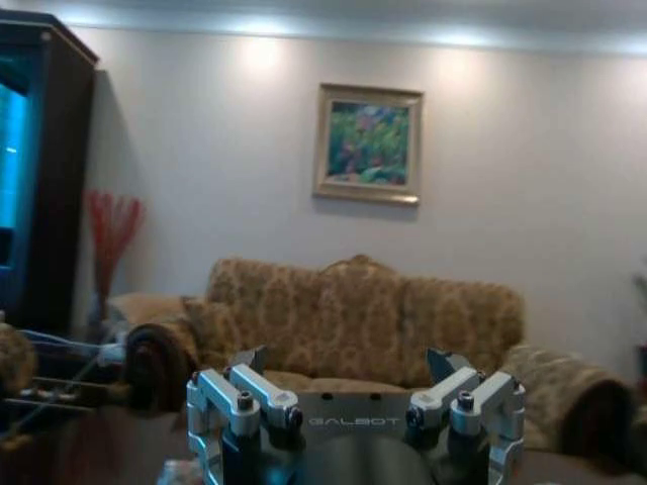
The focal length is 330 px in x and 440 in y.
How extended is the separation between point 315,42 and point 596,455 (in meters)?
2.509

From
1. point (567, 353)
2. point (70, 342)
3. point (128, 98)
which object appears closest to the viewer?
point (70, 342)

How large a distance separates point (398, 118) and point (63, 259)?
2.565 m

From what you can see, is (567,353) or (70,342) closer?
(70,342)

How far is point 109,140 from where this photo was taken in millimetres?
2571

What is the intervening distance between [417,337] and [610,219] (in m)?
1.612

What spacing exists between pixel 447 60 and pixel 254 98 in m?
1.491

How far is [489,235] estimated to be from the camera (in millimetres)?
2380

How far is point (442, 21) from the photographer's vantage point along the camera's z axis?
2.482 m

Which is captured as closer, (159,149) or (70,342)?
(70,342)

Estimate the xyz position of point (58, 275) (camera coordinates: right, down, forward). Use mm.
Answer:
(-1907, 160, 2309)

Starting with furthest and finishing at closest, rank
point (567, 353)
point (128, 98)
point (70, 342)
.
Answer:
point (128, 98)
point (567, 353)
point (70, 342)

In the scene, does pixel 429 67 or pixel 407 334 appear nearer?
pixel 407 334

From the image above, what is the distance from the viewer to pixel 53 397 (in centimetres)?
156.5

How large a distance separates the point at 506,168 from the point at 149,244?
8.871 ft

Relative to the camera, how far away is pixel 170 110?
8.437 ft

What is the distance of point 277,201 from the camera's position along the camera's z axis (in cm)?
246.7

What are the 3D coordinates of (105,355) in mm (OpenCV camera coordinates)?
(-1093, 407, 1608)

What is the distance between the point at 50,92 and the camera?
2194 mm

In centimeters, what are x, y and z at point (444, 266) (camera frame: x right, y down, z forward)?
(85.4, 11.2, 238.4)

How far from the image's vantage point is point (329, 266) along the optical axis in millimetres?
2412

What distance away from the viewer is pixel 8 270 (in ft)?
6.787

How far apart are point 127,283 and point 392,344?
1.965 metres
